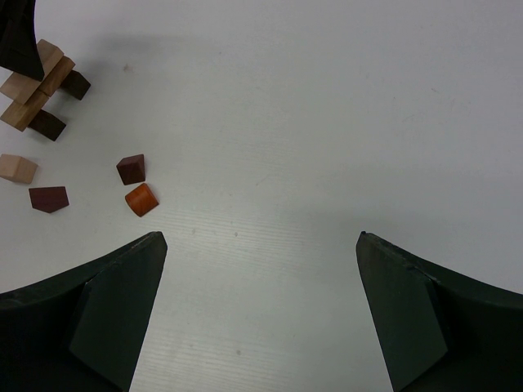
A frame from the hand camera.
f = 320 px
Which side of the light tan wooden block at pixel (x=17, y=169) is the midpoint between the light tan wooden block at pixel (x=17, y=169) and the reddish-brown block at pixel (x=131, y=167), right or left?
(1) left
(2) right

(2)

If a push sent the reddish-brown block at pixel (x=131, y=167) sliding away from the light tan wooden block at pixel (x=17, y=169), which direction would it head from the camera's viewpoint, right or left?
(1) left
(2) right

(2)

